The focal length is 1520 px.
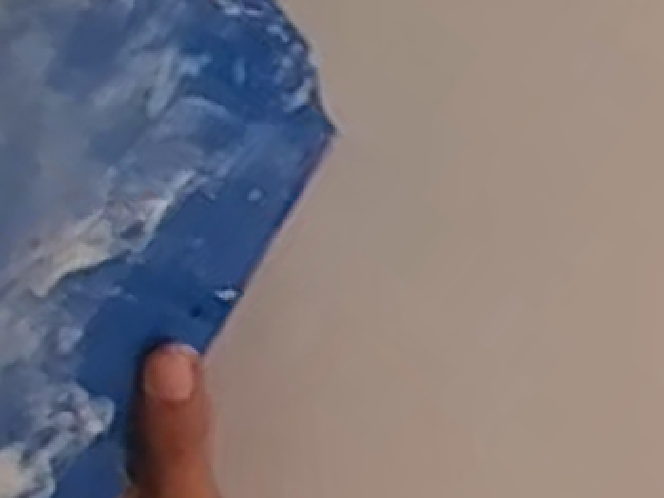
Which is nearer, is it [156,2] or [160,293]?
[156,2]

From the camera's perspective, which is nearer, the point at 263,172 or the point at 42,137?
the point at 42,137

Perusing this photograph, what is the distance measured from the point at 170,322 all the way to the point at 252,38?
0.301 feet

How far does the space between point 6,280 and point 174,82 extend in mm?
74

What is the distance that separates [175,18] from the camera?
16.71 inches

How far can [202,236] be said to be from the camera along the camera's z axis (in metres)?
0.463

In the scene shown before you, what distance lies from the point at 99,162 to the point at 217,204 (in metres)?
0.049

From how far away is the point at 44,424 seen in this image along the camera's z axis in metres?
0.451

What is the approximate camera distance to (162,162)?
1.444 ft

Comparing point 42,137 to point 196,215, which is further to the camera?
point 196,215

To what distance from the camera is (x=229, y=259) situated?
47.5 centimetres

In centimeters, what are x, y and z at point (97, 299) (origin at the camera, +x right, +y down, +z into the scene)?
(-6.9, 1.5, 44.5)

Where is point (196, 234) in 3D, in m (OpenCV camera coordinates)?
(-0.041, -0.004, 0.460)

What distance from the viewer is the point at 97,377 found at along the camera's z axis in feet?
1.504

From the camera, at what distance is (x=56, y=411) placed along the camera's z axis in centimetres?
45.1

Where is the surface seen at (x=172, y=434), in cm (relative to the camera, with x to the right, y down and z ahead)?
(-4.9, 5.7, 46.7)

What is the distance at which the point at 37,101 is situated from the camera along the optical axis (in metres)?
0.402

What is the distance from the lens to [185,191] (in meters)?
0.451

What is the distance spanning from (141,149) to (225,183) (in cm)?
3.6

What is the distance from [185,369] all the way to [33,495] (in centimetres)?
5.9

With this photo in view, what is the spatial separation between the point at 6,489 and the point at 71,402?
3.2 centimetres
